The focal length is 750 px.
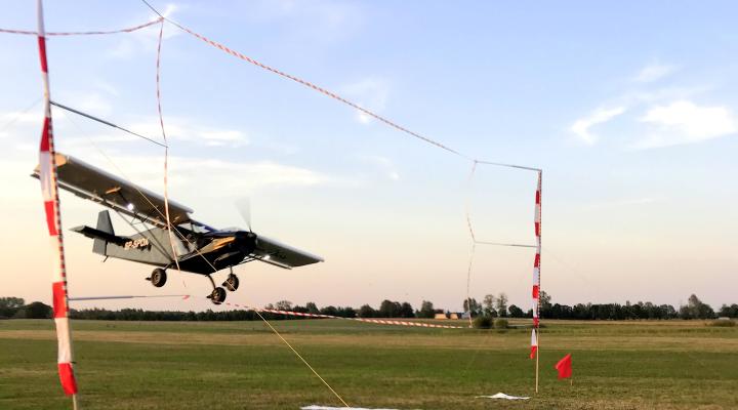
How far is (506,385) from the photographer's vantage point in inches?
1462

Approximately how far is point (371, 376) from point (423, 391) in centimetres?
858

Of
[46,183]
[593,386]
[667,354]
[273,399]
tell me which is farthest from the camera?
[667,354]

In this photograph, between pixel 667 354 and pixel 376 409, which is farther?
pixel 667 354

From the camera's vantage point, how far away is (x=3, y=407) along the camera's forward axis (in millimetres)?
29406

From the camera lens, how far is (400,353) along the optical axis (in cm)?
6769

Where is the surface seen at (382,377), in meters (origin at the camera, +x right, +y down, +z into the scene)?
(0.78, 9.71, 42.22)

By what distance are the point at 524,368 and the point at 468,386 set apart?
14.2 meters

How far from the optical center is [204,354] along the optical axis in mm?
66500

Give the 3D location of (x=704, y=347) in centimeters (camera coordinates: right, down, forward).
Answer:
(3352, 1428, 7500)

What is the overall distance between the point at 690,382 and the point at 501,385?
10.9m

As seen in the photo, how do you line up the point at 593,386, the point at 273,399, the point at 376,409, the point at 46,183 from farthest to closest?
the point at 593,386, the point at 273,399, the point at 376,409, the point at 46,183

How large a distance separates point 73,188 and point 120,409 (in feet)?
53.4

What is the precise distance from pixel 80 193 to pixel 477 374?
1336 inches

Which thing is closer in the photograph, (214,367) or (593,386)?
(593,386)

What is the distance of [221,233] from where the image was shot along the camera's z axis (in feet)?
54.4

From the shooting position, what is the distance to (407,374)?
4466cm

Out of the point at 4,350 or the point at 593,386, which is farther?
the point at 4,350

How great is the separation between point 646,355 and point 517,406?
4207 centimetres

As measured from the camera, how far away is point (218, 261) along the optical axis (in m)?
16.0

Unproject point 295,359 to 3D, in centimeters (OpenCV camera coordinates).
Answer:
(-598, 1259, 6131)

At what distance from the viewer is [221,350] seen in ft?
236

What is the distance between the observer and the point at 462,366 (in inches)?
2045
